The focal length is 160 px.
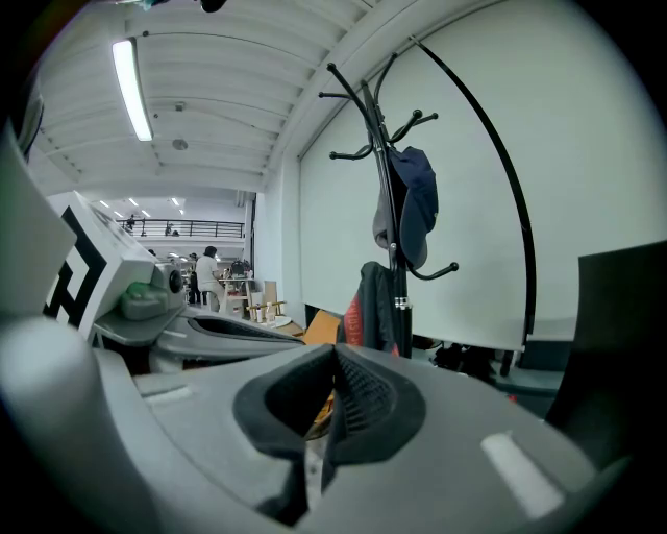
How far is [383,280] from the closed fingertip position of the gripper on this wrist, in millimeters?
128

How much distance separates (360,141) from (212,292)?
292.0 centimetres

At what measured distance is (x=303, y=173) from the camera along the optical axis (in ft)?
5.624

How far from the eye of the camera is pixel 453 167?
1.612 ft

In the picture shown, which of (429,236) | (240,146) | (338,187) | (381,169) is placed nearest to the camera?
(381,169)

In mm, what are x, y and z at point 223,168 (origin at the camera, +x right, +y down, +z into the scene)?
(-1938, -1692, 2149)

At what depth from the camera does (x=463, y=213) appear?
0.486 metres

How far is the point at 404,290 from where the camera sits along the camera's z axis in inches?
12.39

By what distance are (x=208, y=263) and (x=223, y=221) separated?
5911mm

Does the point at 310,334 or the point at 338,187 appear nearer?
the point at 310,334

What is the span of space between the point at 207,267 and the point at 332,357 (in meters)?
3.065

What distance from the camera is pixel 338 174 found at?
3.793 feet

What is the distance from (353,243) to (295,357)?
3.159 feet

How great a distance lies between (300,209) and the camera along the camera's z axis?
176.0 cm

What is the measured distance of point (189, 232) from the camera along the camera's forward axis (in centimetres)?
597.9

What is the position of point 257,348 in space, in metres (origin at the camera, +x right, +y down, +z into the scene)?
(-0.050, 0.054, 0.089)

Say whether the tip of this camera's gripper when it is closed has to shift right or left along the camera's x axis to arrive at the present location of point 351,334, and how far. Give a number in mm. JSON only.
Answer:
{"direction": "right", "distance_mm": 31}

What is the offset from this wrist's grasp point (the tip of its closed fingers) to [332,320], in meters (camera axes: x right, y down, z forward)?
(-0.003, 0.255, 0.741)

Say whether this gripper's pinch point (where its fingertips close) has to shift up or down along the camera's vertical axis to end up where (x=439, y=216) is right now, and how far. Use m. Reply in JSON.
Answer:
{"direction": "up", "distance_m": 0.256}

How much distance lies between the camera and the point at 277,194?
1.864 m

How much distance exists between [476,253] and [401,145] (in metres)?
0.660

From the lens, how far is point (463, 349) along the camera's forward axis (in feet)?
2.190

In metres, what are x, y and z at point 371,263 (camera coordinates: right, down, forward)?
(0.052, -0.003, 0.218)

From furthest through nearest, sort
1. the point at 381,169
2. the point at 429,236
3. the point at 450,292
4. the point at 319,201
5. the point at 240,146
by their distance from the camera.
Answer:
the point at 240,146 → the point at 319,201 → the point at 429,236 → the point at 450,292 → the point at 381,169

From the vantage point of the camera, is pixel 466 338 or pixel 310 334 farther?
pixel 310 334

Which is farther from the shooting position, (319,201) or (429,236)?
(319,201)

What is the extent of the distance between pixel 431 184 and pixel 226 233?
8.755 m
